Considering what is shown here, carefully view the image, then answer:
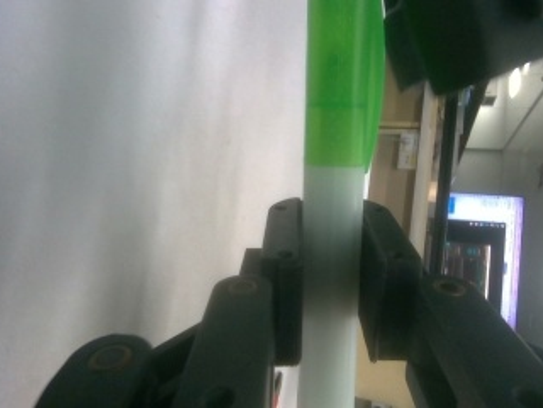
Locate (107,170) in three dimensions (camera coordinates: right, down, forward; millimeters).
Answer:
(-42, -9, 98)

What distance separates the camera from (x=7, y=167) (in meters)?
0.076

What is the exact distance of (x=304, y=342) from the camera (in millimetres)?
87

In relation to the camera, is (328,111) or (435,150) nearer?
(328,111)

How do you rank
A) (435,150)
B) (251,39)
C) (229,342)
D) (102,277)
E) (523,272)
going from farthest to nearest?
1. (523,272)
2. (435,150)
3. (251,39)
4. (102,277)
5. (229,342)

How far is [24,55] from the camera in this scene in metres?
0.077

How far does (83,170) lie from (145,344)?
2.01 inches

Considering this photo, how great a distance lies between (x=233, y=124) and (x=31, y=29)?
8.5cm

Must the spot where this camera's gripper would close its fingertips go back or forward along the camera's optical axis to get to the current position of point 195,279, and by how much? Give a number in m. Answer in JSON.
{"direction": "forward", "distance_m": 0.028}

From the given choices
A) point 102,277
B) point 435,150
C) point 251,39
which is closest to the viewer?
point 102,277

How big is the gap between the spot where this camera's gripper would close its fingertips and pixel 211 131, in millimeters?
58

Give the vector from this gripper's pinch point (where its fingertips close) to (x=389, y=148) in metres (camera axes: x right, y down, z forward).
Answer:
(0.474, -0.235, 1.389)

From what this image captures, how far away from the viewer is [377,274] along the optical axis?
73 mm

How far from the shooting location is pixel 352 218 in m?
0.082

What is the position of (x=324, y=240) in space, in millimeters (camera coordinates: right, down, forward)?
(12, 8, 82)

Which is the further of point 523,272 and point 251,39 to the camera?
point 523,272

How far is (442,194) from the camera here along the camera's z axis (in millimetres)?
1266

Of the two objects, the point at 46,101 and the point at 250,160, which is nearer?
the point at 46,101

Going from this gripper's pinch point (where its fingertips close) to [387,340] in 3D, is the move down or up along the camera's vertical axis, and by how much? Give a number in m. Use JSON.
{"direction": "down", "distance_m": 0.022}

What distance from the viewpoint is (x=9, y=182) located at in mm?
76

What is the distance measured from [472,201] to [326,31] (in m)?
3.277

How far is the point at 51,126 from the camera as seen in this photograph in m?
0.083

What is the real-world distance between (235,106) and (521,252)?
3.337m

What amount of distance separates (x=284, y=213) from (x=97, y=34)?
63 mm

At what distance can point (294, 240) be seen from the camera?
0.082 metres

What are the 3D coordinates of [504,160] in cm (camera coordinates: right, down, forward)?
(198.9, -36.9, 301.2)

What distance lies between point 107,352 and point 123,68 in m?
0.073
